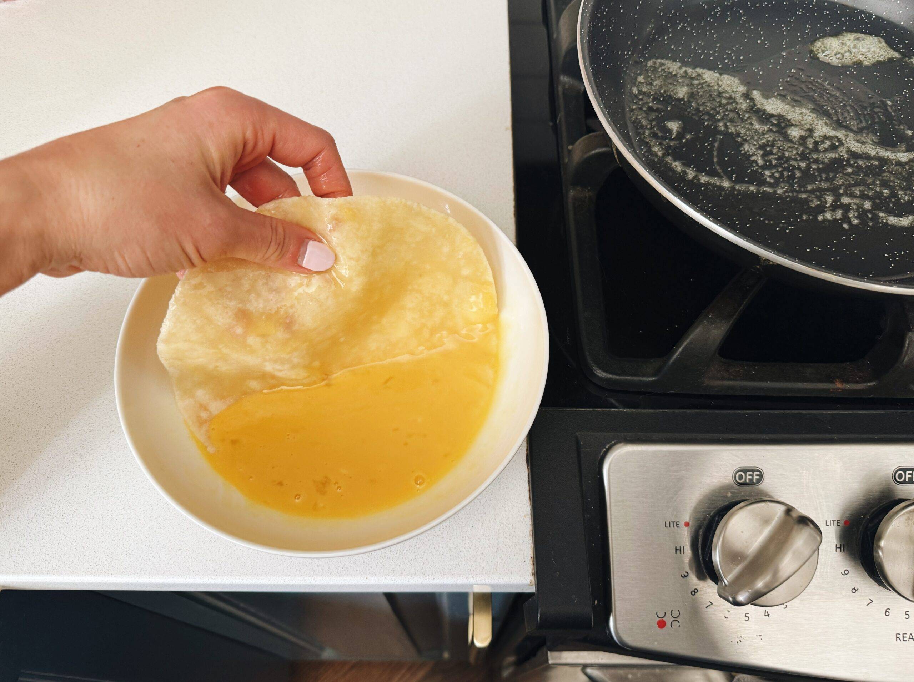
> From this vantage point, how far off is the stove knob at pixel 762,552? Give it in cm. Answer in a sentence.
Looking through the camera, the stove knob at pixel 762,552 is about 28.0 centimetres away.
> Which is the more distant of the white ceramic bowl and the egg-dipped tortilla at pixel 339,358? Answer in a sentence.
Seen from the camera, of the white ceramic bowl and the egg-dipped tortilla at pixel 339,358 the further one is the egg-dipped tortilla.
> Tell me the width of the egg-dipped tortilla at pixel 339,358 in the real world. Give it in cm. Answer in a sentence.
The breadth of the egg-dipped tortilla at pixel 339,358 is about 15.6 centimetres.
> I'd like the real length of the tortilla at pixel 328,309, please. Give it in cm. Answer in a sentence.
The true length of the tortilla at pixel 328,309, not its pixel size, is 16.3 centimetres.
